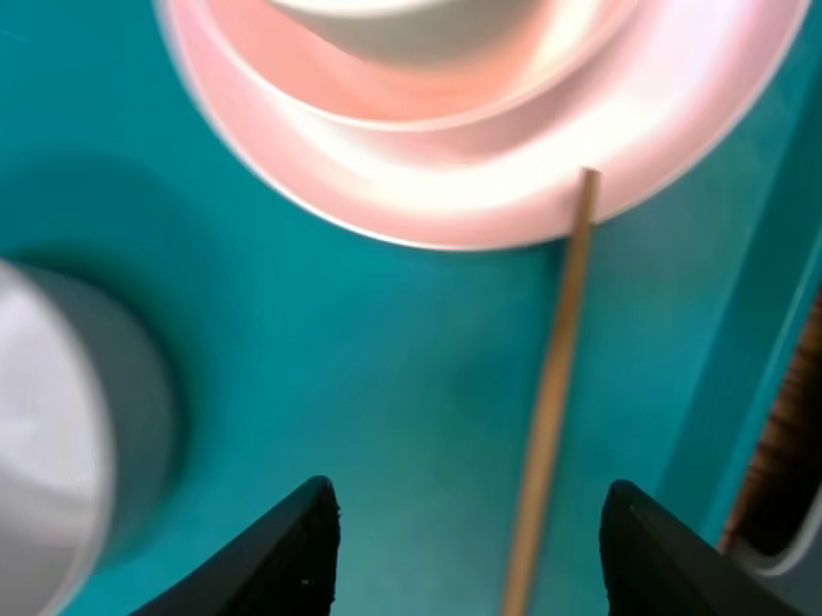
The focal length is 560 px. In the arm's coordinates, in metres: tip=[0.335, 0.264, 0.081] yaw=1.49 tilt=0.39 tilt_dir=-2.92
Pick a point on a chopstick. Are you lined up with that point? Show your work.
Chopstick: at (547, 425)
Spot straight below the gripper: (500, 400)
Gap right in the picture: about 0.015 m
Gap up in the picture: about -0.007 m
Picture right, in the arm's axes = (cos(yaw), sin(yaw)) = (cos(1.49), sin(1.49)) = (0.081, 0.997)
Picture up, in the arm's axes = (-sin(yaw), cos(yaw)) = (-0.997, 0.081)
Move = gap right * picture right + gap up * picture up = 0.015 * (0.081, 0.997) + (-0.007) * (-0.997, 0.081) = (0.008, 0.014) m
Goal = tip + move = (0.335, 0.264) + (0.008, 0.014) = (0.343, 0.278) m
Length of the move = sqrt(0.008^2 + 0.014^2) = 0.016 m
Lined up (within 0.02 m)? 0.016 < 0.02, so yes
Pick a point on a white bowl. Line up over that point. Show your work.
White bowl: at (48, 399)
Spot straight below the gripper: (500, 400)
Gap right in the picture: about -0.163 m
Gap up in the picture: about -0.006 m
Picture right, in the arm's axes = (cos(yaw), sin(yaw)) = (cos(1.49), sin(1.49)) = (0.081, 0.997)
Picture up, in the arm's axes = (-sin(yaw), cos(yaw)) = (-0.997, 0.081)
Move = gap right * picture right + gap up * picture up = -0.163 * (0.081, 0.997) + (-0.006) * (-0.997, 0.081) = (-0.007, -0.163) m
Goal = tip + move = (0.335, 0.264) + (-0.007, -0.163) = (0.328, 0.101) m
Length of the move = sqrt((-0.007)^2 + (-0.163)^2) = 0.163 m
Lined up already (within 0.02 m)? 0.163 >= 0.02, so no
